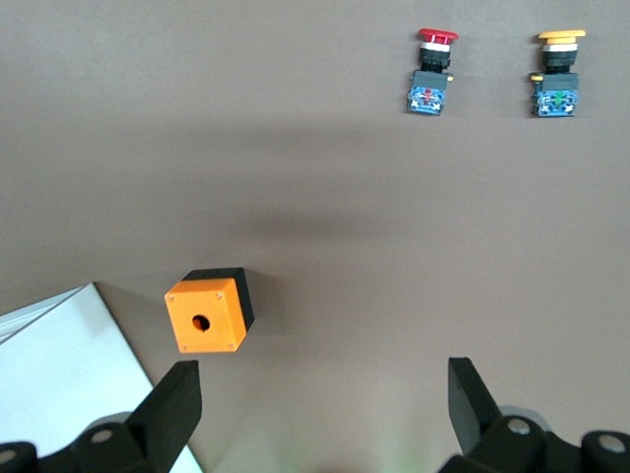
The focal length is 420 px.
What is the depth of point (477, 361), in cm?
52.0
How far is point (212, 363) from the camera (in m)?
0.57
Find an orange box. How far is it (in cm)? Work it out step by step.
Position in the image: (210, 308)
Endpoints: (201, 270), (218, 351)
Apparent size = √((218 - 201)² + (351 - 270)²) = 83 px
Real size ≈ 9.9 cm
Distance from the camera = focal length × real size / apparent size = 420 × 9.9 / 83 = 50.1 cm
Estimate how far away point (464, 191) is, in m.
0.46
